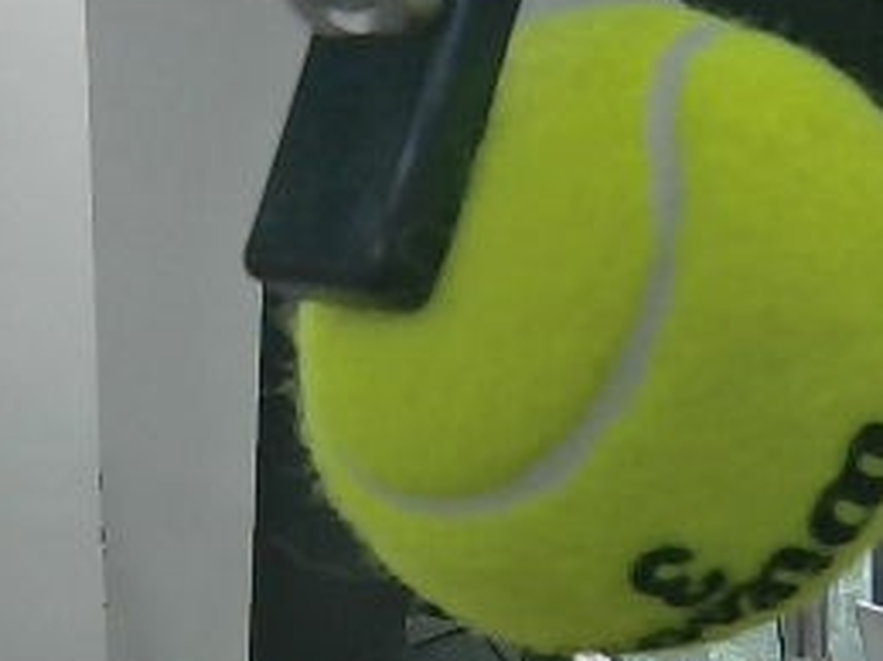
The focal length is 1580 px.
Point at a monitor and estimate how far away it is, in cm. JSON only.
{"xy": [352, 652], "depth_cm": 111.2}
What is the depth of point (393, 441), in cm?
15.1
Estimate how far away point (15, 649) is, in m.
2.525
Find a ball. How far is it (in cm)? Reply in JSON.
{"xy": [656, 407], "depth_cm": 14.5}
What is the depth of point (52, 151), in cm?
242.0
